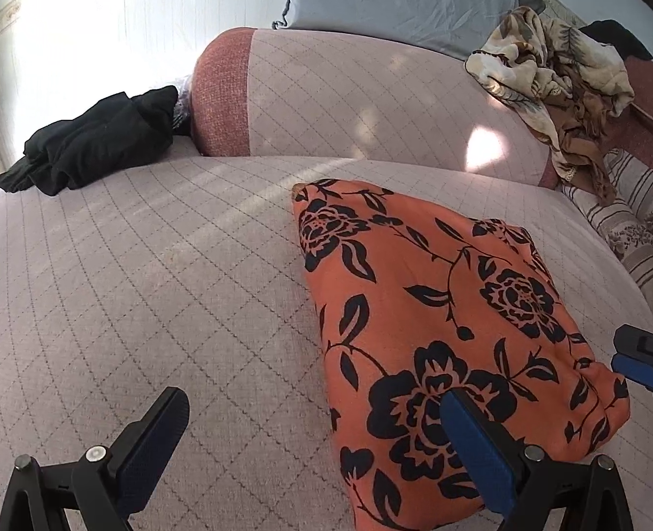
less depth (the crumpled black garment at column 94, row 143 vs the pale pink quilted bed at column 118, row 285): pale pink quilted bed
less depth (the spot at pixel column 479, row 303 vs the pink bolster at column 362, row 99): spot at pixel column 479, row 303
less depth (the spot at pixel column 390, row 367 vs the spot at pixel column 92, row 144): spot at pixel column 390, row 367
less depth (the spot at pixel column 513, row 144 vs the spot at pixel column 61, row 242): spot at pixel column 61, row 242
